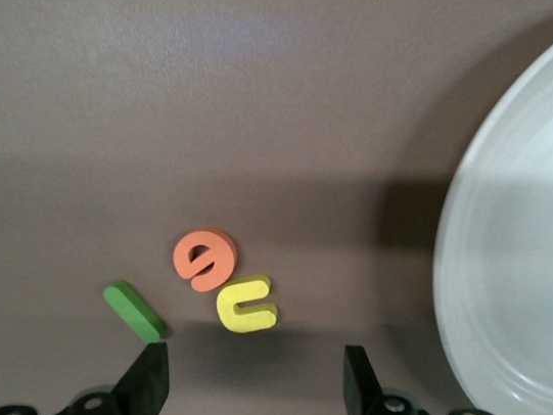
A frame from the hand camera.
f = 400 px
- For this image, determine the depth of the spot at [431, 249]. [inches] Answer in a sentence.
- In this image, the depth of the spot at [431, 249] is roughly 6.6 inches.
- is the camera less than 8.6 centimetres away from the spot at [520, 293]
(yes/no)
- no
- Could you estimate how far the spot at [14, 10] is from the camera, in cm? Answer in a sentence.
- Along the camera's viewing axis, the spot at [14, 10] is 15.6 centimetres out.
